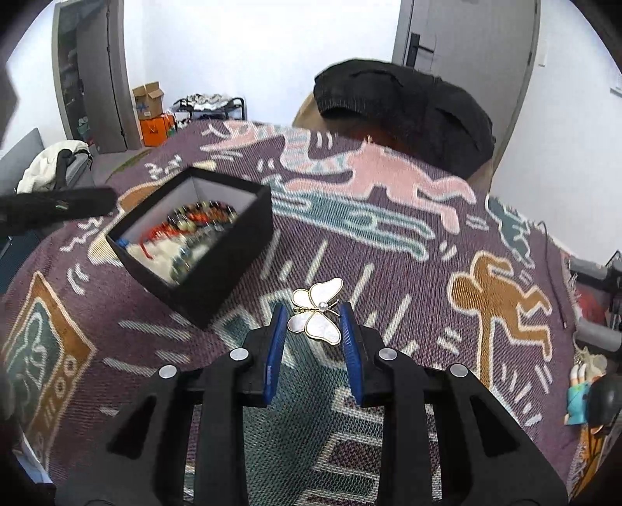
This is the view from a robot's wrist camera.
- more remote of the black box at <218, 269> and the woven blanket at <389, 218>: The woven blanket.
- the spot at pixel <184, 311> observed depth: 148 mm.
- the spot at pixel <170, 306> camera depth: 168 mm.
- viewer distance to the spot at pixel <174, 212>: 198 mm.
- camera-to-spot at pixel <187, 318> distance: 166 mm.
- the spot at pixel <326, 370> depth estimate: 155 mm.
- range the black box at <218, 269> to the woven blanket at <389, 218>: 199 mm.
